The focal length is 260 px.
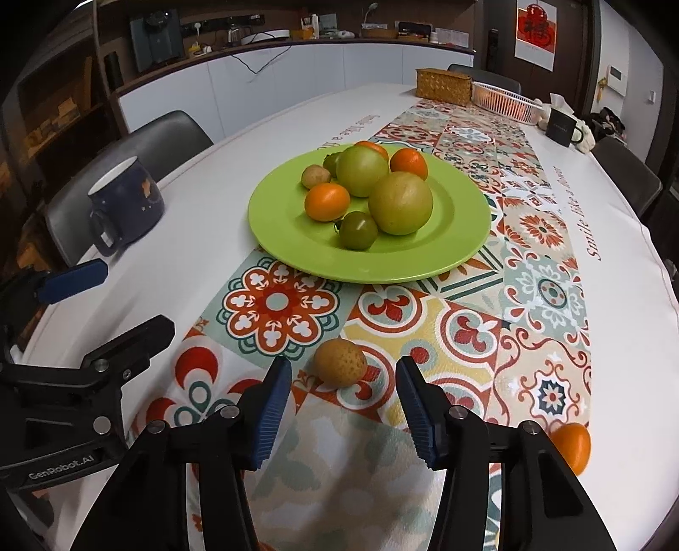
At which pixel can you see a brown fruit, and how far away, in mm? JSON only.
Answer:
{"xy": [340, 363], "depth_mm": 124}

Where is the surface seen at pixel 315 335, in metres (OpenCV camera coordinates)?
(-0.017, 0.027, 0.159)

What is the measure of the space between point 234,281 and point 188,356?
0.07 meters

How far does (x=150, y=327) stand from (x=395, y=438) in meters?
0.13

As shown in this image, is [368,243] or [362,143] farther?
[362,143]

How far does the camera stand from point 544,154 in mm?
366

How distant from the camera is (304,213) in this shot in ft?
0.74

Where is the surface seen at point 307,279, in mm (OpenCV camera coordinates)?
(-26, -9, 186)

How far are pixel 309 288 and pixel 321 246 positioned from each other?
0.03 meters

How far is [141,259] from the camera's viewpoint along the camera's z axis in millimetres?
217

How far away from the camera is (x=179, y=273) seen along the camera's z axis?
0.653 ft

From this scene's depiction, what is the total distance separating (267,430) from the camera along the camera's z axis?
0.242 feet

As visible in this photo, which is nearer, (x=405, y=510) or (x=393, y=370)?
(x=405, y=510)

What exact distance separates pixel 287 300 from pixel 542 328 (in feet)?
0.61

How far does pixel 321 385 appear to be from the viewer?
139 millimetres

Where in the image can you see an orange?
(574, 447)

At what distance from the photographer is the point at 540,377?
0.13 metres

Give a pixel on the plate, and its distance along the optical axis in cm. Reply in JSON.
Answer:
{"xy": [463, 221], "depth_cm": 19.6}

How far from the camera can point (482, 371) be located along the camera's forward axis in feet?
0.45

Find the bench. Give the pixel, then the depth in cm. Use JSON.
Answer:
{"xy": [204, 271], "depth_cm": 19.8}

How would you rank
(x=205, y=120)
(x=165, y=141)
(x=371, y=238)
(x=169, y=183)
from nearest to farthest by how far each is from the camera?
1. (x=371, y=238)
2. (x=169, y=183)
3. (x=165, y=141)
4. (x=205, y=120)
